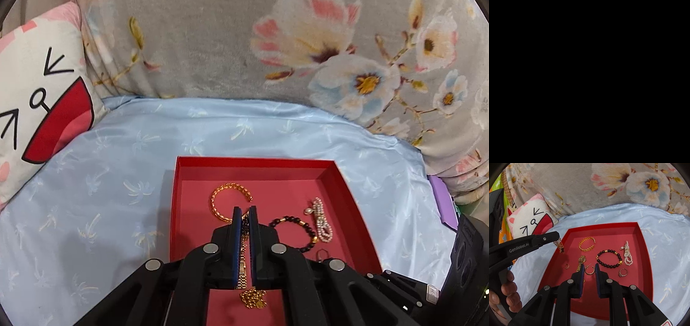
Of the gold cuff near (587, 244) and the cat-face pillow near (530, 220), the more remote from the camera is the cat-face pillow.
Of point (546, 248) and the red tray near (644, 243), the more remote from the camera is point (546, 248).
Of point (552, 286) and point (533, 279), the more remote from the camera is point (533, 279).
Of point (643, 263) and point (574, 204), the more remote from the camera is point (574, 204).
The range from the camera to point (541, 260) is 29 cm.
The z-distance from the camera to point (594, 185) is 27 cm.
